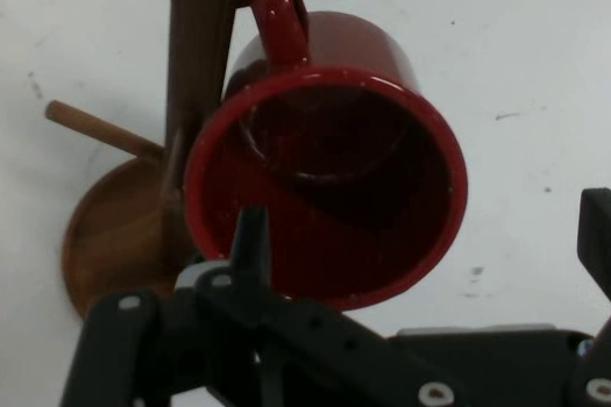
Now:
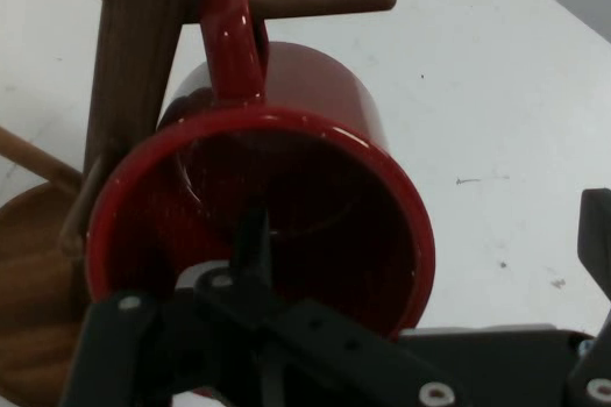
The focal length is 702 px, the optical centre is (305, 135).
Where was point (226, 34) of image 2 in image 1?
[272, 12]
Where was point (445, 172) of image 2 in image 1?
[484, 111]
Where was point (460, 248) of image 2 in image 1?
[505, 180]
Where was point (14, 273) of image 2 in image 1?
[111, 242]
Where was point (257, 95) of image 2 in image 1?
[304, 59]
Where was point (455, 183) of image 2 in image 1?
[495, 119]
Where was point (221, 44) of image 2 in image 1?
[270, 21]
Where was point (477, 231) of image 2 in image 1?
[521, 163]
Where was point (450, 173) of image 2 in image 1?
[490, 112]
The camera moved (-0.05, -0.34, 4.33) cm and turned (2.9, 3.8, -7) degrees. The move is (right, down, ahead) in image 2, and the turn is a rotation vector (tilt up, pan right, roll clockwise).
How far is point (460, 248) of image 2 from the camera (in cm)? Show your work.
In image 1: (505, 180)
Lens distortion: small
With the camera's turn undone = (505, 180) rotated by (-2.9, -3.8, 7) degrees = (448, 236)
Disparity in x = 448 − 460 = -12 px
Pixels from centre = 448 − 305 = 143 px
Depth = (focal length × move right − pixels from centre × move ahead) / disparity = (702 × (-0.05) − 143 × 4.33) / (-12) = (-35.1 − 619.19) / (-12) = -654.29 / (-12) = 54.5 cm
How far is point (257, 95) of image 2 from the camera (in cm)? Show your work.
In image 1: (304, 59)
Lens distortion: small
With the camera's turn undone = (304, 59) rotated by (-2.9, -3.8, 7) degrees = (265, 92)
Disparity in x = 265 − 257 = 8 px, too small to triangulate
Estimated depth ≈ 18.3 cm
